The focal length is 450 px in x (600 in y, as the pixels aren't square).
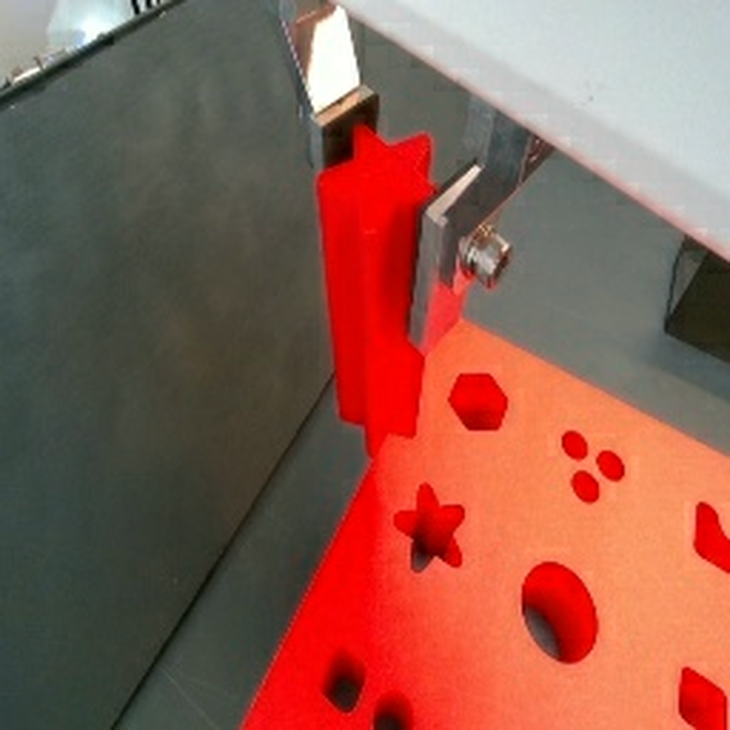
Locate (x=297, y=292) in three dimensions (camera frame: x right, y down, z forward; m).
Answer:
(-0.042, -0.041, 0.322)

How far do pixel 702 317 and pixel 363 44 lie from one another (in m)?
0.32

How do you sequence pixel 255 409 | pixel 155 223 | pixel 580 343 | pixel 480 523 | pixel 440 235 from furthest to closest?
pixel 580 343 → pixel 255 409 → pixel 155 223 → pixel 480 523 → pixel 440 235

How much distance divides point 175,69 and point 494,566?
286mm

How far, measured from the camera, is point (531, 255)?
41.1 cm

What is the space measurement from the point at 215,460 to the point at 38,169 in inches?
5.87

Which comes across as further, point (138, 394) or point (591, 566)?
point (138, 394)

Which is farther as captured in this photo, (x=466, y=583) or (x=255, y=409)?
(x=255, y=409)

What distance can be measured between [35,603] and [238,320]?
15.4cm

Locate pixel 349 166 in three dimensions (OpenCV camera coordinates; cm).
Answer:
(-0.2, -4.2, 12.5)

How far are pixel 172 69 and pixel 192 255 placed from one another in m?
0.09

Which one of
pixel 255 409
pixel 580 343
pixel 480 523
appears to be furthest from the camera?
pixel 580 343

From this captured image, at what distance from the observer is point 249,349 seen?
295 millimetres

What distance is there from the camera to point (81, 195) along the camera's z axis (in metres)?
0.24

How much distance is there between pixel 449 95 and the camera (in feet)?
1.48

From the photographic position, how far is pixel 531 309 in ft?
1.24

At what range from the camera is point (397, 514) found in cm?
23.8

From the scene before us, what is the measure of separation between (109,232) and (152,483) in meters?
0.11

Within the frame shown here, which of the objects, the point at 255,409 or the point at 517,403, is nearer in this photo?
the point at 517,403

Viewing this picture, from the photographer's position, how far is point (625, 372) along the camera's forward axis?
0.35 metres

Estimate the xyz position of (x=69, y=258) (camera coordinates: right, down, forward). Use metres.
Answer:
(-0.151, -0.044, 0.233)

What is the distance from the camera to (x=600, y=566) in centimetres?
22.3

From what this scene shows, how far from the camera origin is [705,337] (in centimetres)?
35.0
